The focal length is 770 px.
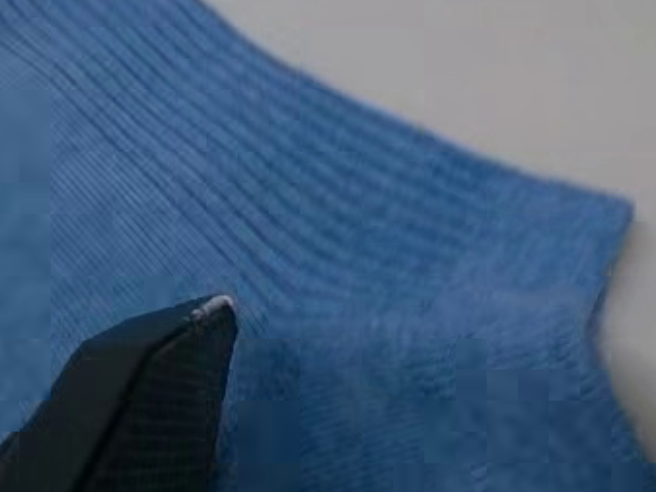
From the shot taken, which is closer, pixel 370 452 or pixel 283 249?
pixel 370 452

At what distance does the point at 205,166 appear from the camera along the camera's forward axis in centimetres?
12.3

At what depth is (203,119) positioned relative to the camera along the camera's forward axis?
0.128 m

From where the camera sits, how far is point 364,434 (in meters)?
0.095

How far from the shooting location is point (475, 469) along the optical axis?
8.9cm

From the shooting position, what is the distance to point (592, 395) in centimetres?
9.0

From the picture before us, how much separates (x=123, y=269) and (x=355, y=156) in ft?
0.126

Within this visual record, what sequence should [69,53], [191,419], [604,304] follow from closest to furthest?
[191,419] < [604,304] < [69,53]

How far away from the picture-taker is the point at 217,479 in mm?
95

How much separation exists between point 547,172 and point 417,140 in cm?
2.2

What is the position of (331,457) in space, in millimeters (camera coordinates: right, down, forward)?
(1, 26, 95)

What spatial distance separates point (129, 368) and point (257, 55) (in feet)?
0.253

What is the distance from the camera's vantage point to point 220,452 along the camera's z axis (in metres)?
0.098

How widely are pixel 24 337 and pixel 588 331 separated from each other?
77mm

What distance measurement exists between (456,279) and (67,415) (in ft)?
0.181

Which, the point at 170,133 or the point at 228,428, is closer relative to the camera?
the point at 228,428

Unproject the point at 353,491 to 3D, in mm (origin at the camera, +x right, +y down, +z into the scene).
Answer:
(3, 29, 92)

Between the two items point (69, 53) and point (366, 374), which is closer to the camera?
point (366, 374)

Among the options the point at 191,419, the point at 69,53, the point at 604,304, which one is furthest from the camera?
the point at 69,53

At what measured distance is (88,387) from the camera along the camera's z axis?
72 millimetres

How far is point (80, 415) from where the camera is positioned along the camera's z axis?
6.9cm

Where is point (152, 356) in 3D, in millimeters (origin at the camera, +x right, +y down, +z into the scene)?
(-17, 11, 76)

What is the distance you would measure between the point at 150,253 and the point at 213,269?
0.010m
